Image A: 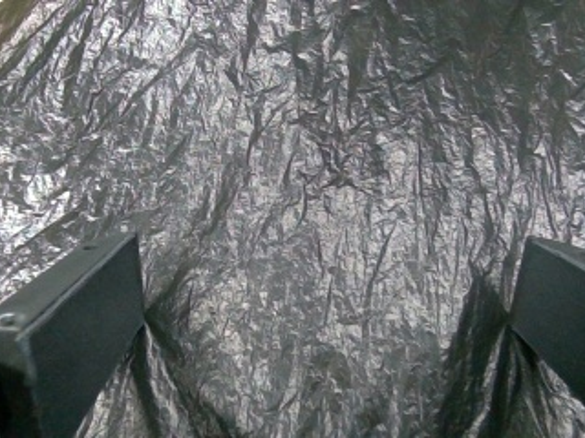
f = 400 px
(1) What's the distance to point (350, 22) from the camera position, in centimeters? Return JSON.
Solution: {"value_cm": 14.3}
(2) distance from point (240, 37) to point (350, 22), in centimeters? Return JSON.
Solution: {"value_cm": 4.0}
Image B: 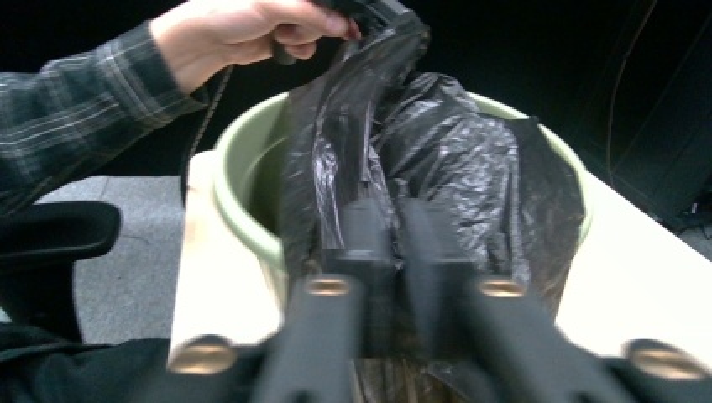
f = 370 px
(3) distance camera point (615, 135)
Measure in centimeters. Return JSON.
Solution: {"value_cm": 148.3}
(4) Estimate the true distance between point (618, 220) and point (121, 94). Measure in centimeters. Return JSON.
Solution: {"value_cm": 58.9}
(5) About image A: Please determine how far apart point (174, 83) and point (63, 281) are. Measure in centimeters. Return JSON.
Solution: {"value_cm": 8.6}
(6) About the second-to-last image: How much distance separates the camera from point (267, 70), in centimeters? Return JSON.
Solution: {"value_cm": 13.2}
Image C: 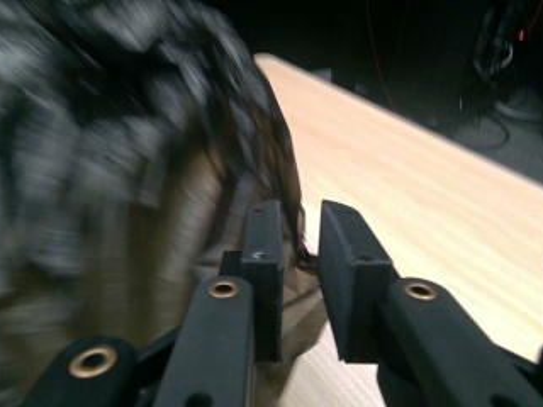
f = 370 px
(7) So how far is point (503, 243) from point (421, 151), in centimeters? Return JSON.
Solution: {"value_cm": 14.4}
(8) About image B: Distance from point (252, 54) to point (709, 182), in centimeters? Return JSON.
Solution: {"value_cm": 173.3}
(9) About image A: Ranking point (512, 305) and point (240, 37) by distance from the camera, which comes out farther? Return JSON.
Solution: {"value": "point (240, 37)"}
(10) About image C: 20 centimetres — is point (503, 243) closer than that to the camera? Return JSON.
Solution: {"value": false}
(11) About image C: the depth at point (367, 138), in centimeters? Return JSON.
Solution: {"value_cm": 45.8}
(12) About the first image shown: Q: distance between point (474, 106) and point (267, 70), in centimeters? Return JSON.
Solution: {"value_cm": 6.8}
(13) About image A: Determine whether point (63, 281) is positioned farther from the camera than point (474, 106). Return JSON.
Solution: {"value": false}
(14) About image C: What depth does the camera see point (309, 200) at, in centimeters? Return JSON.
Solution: {"value_cm": 37.7}
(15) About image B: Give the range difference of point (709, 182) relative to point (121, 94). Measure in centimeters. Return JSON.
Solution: {"value_cm": 103.2}
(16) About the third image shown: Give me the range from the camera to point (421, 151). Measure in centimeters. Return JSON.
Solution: {"value_cm": 43.5}
